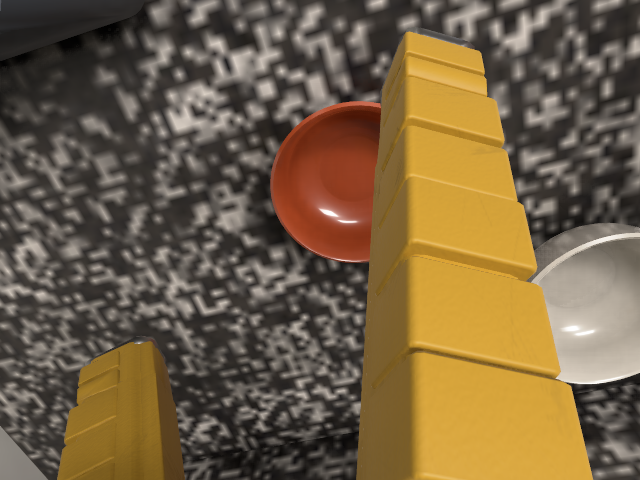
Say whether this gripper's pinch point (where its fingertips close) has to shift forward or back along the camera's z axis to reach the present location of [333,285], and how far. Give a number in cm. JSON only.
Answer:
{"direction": "forward", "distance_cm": 10.4}

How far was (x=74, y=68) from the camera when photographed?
194 millimetres

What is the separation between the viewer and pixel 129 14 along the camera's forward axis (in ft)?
0.544

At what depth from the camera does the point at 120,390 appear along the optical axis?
0.121 metres

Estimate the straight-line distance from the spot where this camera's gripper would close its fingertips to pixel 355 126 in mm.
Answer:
89

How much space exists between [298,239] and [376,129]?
2.27 inches

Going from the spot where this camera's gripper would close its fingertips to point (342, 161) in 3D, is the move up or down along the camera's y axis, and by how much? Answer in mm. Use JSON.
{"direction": "up", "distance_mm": 56}

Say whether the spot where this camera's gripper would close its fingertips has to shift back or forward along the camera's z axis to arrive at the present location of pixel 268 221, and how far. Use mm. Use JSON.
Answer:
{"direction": "forward", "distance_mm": 87}

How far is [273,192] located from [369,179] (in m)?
0.048

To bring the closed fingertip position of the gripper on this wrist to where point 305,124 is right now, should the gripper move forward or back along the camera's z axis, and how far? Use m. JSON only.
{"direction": "forward", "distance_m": 0.033}

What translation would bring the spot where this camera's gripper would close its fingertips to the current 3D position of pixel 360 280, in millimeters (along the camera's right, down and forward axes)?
(15, 1, 102)

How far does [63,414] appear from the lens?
0.973ft

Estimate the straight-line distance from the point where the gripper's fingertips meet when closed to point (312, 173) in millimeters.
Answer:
84

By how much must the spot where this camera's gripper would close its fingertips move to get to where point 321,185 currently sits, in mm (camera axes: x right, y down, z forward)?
(-6, -46, 70)

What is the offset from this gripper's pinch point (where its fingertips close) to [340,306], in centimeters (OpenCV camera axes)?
(0.5, 1.6, 11.1)

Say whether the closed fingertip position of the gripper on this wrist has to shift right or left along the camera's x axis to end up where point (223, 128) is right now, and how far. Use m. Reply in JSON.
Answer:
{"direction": "left", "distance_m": 0.050}

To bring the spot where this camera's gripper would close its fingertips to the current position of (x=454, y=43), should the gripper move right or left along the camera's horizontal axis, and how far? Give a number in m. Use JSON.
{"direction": "right", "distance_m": 0.021}

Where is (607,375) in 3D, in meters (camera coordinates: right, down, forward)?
(0.141, 0.066, 0.223)

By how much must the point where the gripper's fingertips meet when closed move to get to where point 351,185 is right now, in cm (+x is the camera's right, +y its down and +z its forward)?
(0.8, -4.6, 7.0)

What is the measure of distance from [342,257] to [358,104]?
0.218ft
